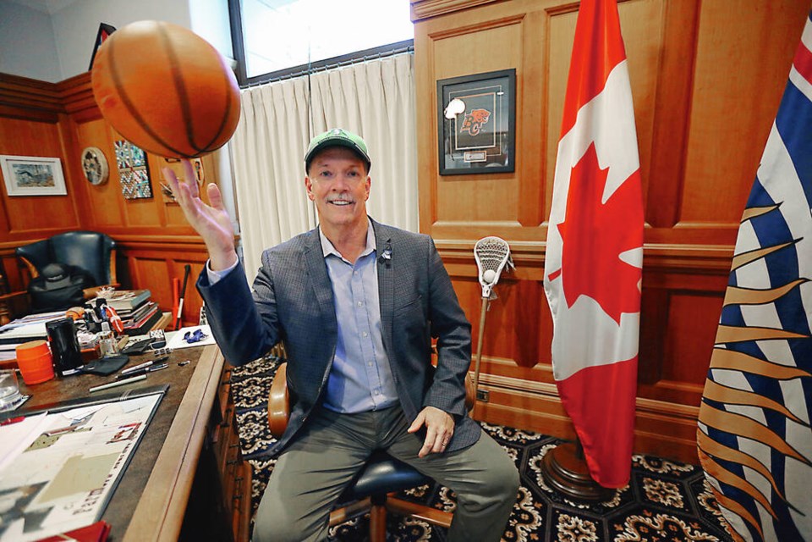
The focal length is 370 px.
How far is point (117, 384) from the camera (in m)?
1.165
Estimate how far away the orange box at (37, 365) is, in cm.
118.1
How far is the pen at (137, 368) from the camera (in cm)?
125.5
